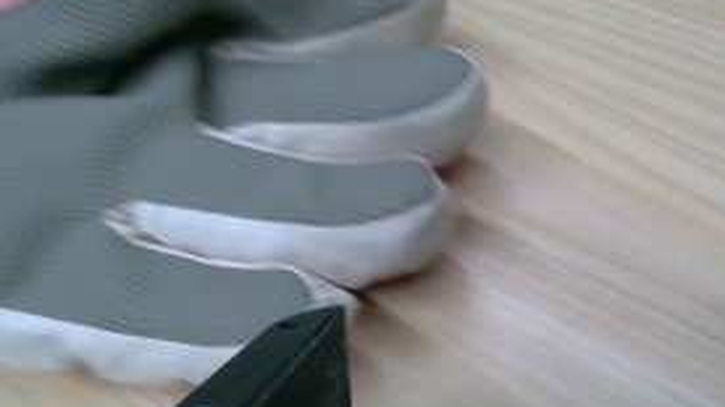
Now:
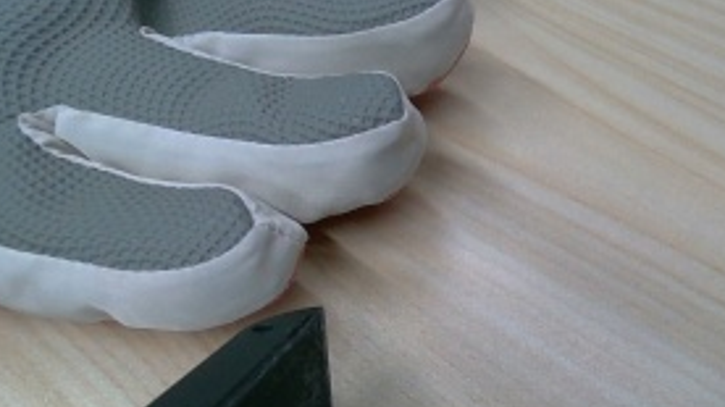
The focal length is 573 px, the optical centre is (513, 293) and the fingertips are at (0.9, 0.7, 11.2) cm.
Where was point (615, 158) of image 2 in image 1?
[621, 211]
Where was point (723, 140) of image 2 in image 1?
[717, 188]
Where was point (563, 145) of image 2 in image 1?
[573, 201]
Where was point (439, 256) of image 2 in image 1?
[470, 310]
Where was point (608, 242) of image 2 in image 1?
[617, 290]
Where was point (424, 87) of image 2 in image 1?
[447, 160]
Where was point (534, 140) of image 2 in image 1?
[547, 197]
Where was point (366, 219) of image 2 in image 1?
[405, 281]
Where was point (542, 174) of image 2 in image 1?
[557, 229]
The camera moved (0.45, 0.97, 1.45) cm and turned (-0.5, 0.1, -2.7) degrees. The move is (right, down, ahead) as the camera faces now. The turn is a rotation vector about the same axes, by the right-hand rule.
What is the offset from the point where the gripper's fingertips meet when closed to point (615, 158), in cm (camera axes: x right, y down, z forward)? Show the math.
In image 1: (621, 211)
Lens distortion: small
Without the rotation = (621, 211) rotated by (0.5, -0.1, 2.7) degrees = (624, 211)
Disparity in y = 211 - 158 = 53 px
Pixels from centre = 211 - 293 = -82 px
Depth = (focal length * move down - pixels from centre * move ahead) / disparity = (573 * 0.97 - (-82) * 1.45) / 53 = (555.81 - (-118.9)) / 53 = 674.71 / 53 = 12.7 cm
Right of the camera = (x - centre x) * depth / focal length = (615 - 513) * 12.7 / 573 = 2.3 cm
Down from the camera = (y - centre y) * depth / focal length = (158 - 293) * 12.7 / 573 = -3.0 cm
Offset = (right, down, depth) - fingertips = (2.3, -3.0, 12.7) - (0.9, 0.7, 11.2) = (1.4, -3.7, 1.5) cm
Is that point where the fingertips would close? no
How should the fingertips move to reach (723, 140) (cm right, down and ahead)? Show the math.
In image 1: (717, 188)
Lens distortion: small
Without the rotation = (717, 188) rotated by (0.5, -0.1, 2.7) degrees = (721, 193)
Disparity in y = 193 - 140 = 53 px
Pixels from centre = 193 - 293 = -100 px
Depth = (focal length * move down - pixels from centre * move ahead) / disparity = (573 * 0.97 - (-100) * 1.45) / 53 = (555.81 - (-145)) / 53 = 700.81 / 53 = 13.2 cm
Right of the camera = (x - centre x) * depth / focal length = (723 - 513) * 13.2 / 573 = 4.8 cm
Down from the camera = (y - centre y) * depth / focal length = (140 - 293) * 13.2 / 573 = -3.5 cm
Offset = (right, down, depth) - fingertips = (4.8, -3.5, 13.2) - (0.9, 0.7, 11.2) = (3.9, -4.2, 2.0) cm
Is that point where the fingertips would close? no
